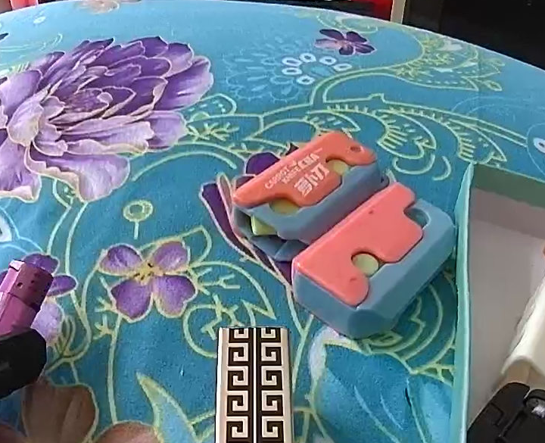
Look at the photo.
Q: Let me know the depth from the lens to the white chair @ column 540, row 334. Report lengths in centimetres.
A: Looks like 12.6 centimetres.
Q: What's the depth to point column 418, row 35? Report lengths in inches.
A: 13.8 inches or so.
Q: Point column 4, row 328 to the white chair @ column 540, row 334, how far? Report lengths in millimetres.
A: I get 176 millimetres.
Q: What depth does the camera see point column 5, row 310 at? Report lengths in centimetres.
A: It's 13.8 centimetres away.
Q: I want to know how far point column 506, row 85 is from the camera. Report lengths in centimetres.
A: 30.7 centimetres, roughly.
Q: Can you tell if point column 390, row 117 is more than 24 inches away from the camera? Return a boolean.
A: false
